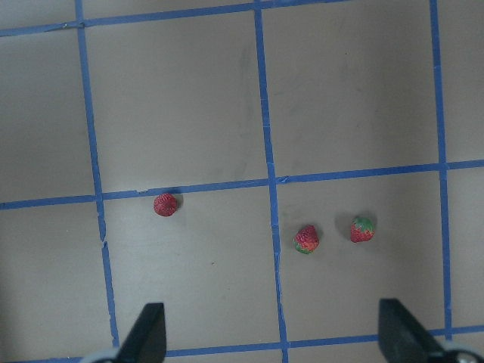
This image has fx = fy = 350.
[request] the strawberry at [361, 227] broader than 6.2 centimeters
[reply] No.
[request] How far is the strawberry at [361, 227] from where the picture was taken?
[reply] About 468 millimeters.
